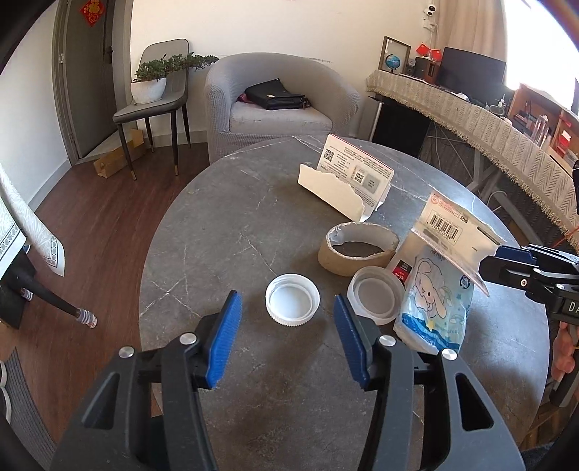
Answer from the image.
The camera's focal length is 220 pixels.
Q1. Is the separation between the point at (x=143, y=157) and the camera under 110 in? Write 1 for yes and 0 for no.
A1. 1

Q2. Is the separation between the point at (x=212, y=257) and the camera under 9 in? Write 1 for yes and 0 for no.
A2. 1

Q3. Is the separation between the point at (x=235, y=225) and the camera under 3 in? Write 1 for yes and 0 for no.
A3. 0

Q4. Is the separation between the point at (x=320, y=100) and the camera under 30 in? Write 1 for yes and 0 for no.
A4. 0

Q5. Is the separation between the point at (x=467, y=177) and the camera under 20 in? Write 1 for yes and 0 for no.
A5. 0

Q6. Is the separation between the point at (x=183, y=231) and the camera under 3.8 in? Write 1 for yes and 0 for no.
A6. 0

